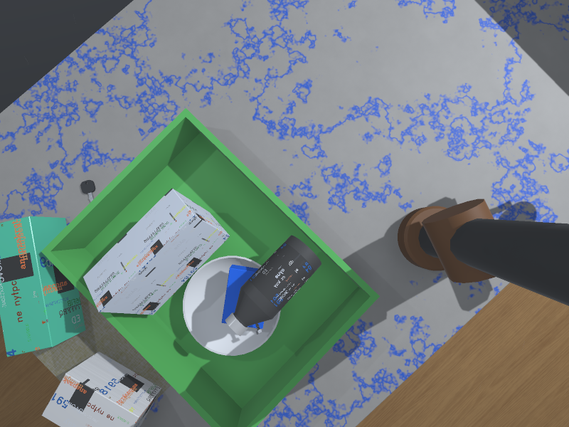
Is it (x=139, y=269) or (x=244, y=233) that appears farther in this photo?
(x=244, y=233)

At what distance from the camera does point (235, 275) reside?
1.443 ft

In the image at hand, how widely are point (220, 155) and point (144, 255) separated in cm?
21.1

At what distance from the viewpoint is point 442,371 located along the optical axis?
1.21 m

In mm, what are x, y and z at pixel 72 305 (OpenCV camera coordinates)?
(-349, 151, 473)

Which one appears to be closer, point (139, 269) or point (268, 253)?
point (139, 269)

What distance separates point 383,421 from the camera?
120.1cm

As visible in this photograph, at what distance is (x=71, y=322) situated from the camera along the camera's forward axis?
46.4 centimetres

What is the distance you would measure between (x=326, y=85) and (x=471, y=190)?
312 mm

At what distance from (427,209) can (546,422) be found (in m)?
1.43

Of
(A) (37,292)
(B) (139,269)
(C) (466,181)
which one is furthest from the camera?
(C) (466,181)

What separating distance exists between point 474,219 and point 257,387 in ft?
1.37

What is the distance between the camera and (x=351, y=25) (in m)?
0.52

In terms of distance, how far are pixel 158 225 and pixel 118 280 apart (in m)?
0.09

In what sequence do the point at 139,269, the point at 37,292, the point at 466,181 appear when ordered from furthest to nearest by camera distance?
the point at 466,181
the point at 37,292
the point at 139,269

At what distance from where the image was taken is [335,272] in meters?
0.49

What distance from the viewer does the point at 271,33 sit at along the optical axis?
51.7cm

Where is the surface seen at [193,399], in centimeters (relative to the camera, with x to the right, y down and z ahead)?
(-13.0, 26.5, 41.1)

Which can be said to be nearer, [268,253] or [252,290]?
[252,290]

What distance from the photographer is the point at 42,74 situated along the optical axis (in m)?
0.65

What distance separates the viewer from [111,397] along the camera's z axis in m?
0.42

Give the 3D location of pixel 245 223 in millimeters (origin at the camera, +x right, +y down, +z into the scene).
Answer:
(-68, 17, 496)

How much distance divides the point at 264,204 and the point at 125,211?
24.1 cm
